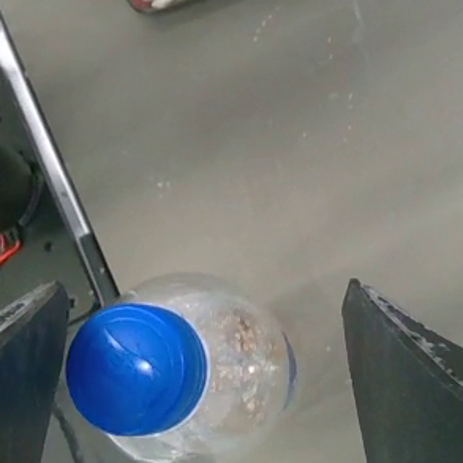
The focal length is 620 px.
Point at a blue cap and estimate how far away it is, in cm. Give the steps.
Position in the image: (138, 357)
Edges: (67, 369), (206, 369)
Span in pixels = 206 - 67 = 139 px
Real span ≈ 3.2 cm
Depth = focal length × real span / span in pixels = 620 × 3.2 / 139 = 14.3 cm
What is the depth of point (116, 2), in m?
0.44
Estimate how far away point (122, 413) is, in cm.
13.6
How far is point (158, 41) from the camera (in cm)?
42.7
